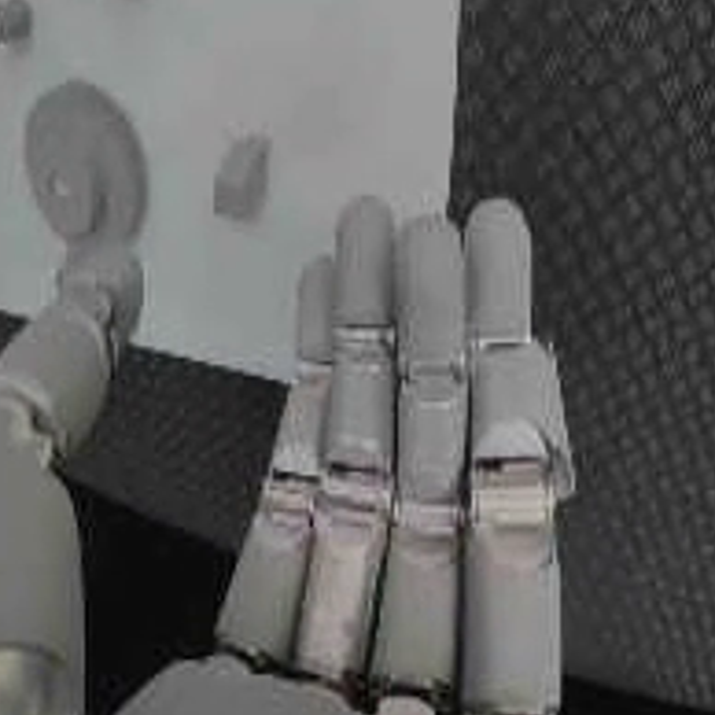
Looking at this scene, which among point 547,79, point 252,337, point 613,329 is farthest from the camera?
point 252,337

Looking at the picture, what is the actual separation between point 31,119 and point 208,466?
176mm

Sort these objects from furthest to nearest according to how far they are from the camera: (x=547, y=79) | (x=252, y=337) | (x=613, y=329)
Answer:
(x=252, y=337) > (x=613, y=329) > (x=547, y=79)

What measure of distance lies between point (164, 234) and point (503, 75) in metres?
0.139

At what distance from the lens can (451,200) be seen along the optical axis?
0.169 metres

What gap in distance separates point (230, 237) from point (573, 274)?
126 millimetres

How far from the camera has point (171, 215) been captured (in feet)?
0.629

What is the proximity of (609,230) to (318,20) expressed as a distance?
4.09 inches

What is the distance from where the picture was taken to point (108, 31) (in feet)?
0.508

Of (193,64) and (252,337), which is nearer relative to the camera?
(193,64)

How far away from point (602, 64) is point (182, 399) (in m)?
0.219

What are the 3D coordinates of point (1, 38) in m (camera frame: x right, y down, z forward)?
(-0.130, -0.105, 0.146)

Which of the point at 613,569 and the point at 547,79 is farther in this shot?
the point at 613,569

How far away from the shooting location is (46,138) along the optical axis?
168 mm

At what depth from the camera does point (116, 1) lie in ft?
0.487

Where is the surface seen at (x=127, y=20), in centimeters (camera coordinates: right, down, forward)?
(-7.6, -10.0, 15.2)

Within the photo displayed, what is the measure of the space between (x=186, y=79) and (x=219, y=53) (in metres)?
0.016

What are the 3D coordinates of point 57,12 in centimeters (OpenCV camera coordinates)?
(-10.8, -11.1, 15.3)

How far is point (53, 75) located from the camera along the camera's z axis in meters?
0.167

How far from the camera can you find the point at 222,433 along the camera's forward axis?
0.256 meters

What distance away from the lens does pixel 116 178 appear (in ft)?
0.573

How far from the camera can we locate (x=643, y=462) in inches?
7.55
